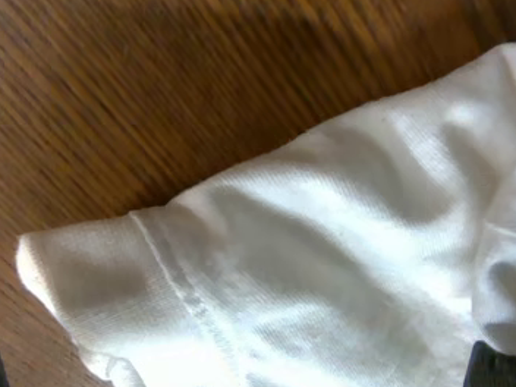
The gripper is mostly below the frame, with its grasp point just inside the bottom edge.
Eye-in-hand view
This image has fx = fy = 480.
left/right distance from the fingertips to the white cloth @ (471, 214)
Right by 46 mm
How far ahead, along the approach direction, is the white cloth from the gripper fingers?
12 mm
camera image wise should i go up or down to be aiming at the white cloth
Up
